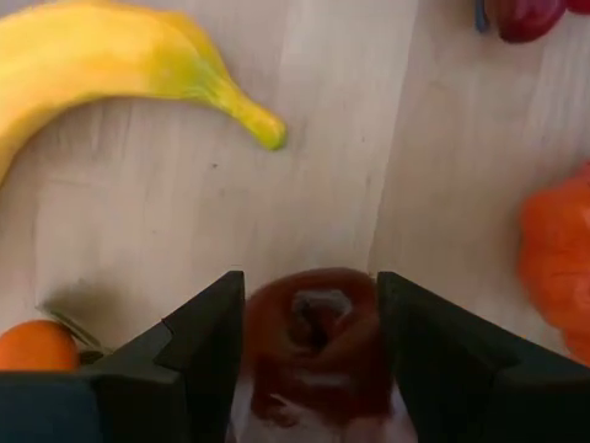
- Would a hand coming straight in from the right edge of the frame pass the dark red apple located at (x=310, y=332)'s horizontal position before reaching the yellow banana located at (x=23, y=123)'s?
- yes
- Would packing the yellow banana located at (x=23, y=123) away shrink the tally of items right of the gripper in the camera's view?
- no
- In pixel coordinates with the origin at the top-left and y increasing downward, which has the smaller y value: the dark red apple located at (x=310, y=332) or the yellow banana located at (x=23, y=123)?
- the yellow banana
